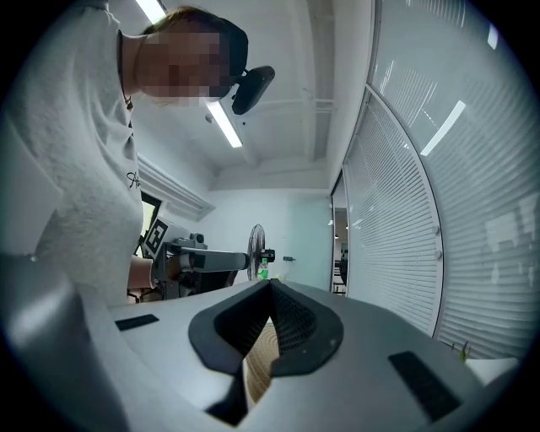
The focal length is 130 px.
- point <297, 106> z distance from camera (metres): 1.83
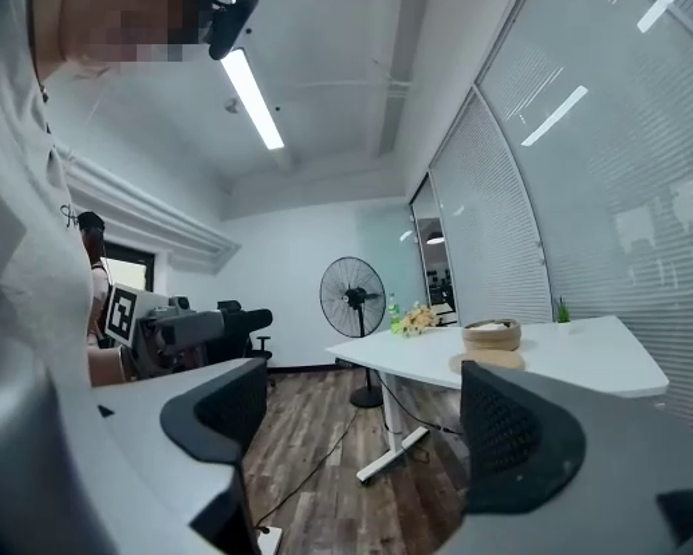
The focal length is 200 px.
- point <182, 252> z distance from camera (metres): 2.38
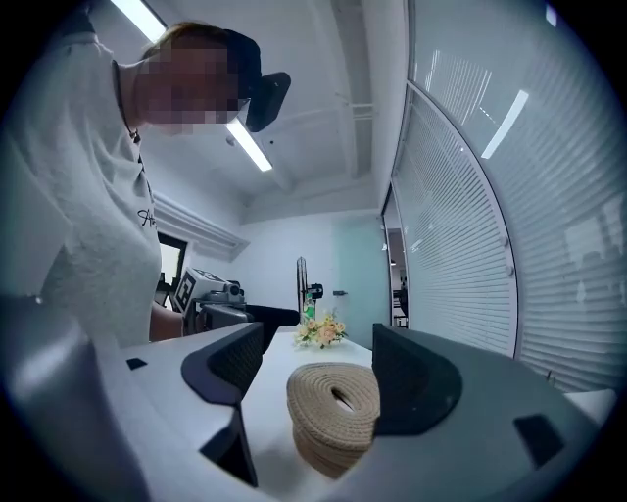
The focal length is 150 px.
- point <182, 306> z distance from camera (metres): 0.17
